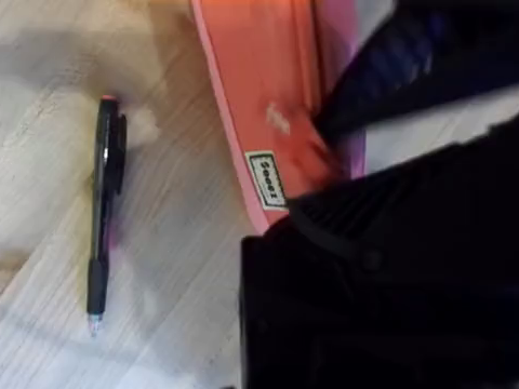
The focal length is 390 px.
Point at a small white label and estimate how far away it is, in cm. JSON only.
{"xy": [274, 195], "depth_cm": 22.1}
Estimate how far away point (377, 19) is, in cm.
26.5
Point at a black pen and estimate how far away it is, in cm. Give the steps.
Location: (110, 135)
Endpoints: (98, 331), (113, 97)
Size in the image = sqrt((113 - 98)**2 + (331 - 97)**2) = 234 px
Physical size ~ 14.4 cm
Depth = focal length * physical size / size in the image = 390 * 14.4 / 234 = 24.0 cm
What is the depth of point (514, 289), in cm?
9.9
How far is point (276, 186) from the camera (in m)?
0.218
